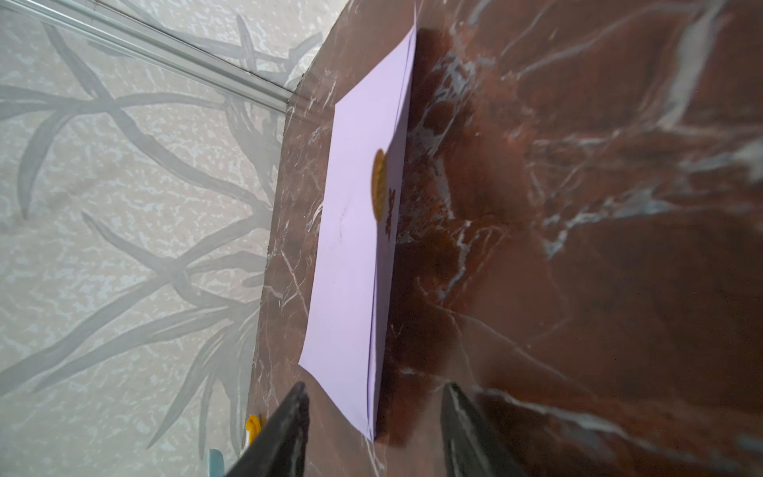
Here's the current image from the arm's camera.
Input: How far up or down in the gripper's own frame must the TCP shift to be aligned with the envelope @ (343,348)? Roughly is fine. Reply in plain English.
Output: You'd move 48 millimeters down.
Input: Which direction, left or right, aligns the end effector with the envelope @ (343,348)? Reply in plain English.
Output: Left, judging by the image.
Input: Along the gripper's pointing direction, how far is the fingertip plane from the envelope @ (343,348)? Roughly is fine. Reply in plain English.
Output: Something like 64 millimeters.
